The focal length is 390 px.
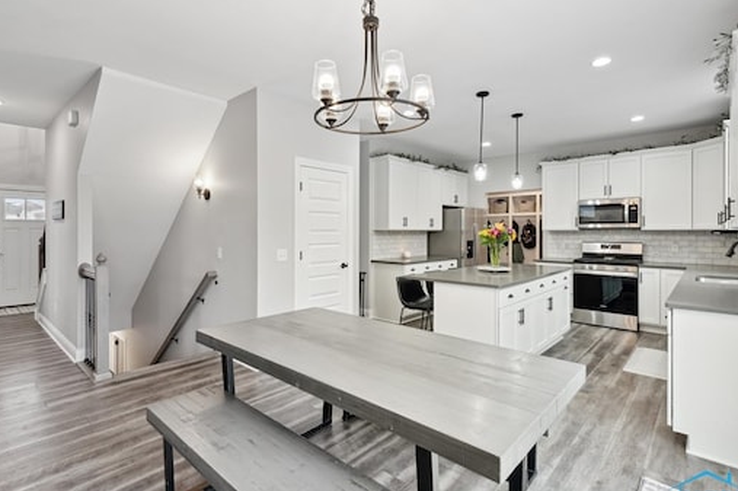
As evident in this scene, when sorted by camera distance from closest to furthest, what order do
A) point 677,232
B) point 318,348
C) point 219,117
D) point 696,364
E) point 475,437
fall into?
point 475,437 → point 318,348 → point 696,364 → point 219,117 → point 677,232

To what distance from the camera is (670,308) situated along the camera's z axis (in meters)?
2.57

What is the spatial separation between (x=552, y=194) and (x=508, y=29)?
4.14 m

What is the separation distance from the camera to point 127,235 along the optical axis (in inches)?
200

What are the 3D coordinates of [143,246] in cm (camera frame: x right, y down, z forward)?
(-311, 1, 536)

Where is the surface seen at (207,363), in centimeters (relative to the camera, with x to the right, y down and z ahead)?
(-160, 116, 389)

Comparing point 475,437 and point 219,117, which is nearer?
point 475,437

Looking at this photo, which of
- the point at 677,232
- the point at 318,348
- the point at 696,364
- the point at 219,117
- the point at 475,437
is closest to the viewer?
the point at 475,437

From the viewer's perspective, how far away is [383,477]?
222 centimetres

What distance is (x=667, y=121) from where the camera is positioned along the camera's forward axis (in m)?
5.08

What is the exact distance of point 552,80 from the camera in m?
3.66

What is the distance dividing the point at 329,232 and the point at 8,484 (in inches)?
125

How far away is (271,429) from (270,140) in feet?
9.56

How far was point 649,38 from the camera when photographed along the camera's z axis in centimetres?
284

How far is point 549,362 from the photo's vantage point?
5.81 ft

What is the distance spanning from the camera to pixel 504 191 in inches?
281

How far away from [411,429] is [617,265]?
213 inches

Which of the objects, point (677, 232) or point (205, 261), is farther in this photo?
point (677, 232)

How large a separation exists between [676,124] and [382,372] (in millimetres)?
5841

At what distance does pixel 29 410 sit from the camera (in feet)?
9.73

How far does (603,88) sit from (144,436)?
4918mm

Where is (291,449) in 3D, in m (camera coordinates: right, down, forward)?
(-0.33, 0.86, 1.68)

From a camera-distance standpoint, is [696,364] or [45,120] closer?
[696,364]
